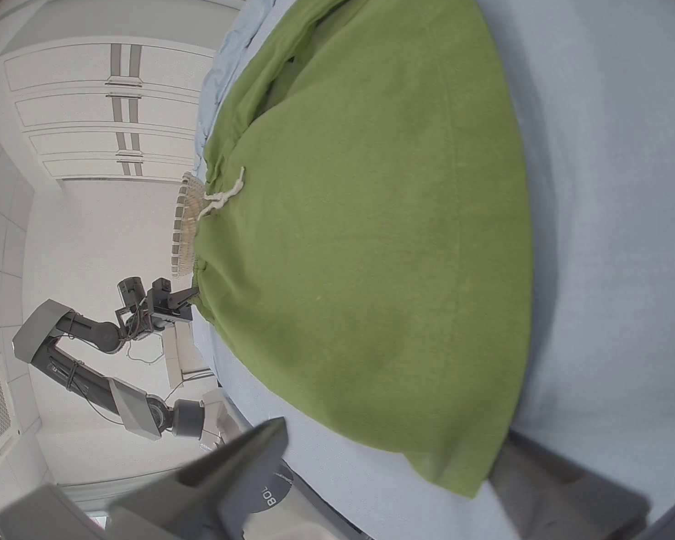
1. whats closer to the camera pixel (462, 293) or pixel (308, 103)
Pixel (462, 293).
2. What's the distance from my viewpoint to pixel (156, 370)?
Around 266.1 cm.
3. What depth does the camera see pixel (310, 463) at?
Around 15.6 cm.
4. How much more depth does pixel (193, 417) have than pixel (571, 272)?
Around 35.5 cm.
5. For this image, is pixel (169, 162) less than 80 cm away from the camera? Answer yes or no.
No.
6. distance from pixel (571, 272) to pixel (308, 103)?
Around 17.7 cm.
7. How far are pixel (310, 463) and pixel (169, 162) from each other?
Around 254.4 cm.
